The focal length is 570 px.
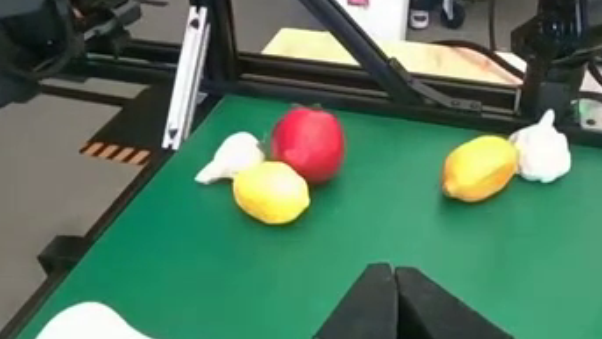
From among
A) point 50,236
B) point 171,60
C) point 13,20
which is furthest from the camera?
point 50,236

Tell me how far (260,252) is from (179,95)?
0.733 ft

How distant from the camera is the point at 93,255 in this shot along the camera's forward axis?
1.578 ft

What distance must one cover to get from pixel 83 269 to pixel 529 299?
1.153ft

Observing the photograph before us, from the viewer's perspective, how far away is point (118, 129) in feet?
7.28

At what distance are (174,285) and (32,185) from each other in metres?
1.73

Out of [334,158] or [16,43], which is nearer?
[16,43]

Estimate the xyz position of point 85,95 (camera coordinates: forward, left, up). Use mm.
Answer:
(2447, 892, 304)

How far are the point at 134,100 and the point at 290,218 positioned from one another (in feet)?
6.67

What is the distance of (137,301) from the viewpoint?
438 mm

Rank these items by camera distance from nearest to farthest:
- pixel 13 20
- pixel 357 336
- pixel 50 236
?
1. pixel 357 336
2. pixel 13 20
3. pixel 50 236

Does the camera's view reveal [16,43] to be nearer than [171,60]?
Yes

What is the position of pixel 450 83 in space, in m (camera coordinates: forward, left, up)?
(0.640, -0.170, 0.097)

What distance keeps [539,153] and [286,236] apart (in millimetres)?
238

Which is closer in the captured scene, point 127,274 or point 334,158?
point 127,274

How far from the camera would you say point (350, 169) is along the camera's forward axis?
552mm

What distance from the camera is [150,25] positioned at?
2.88 meters

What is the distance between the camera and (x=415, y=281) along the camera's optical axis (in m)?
0.10

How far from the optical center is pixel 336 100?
639mm

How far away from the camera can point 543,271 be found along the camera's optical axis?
1.428ft

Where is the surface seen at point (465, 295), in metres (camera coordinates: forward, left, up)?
(0.422, -0.126, -0.096)

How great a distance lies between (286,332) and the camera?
0.41 meters

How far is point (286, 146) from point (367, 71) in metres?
0.16
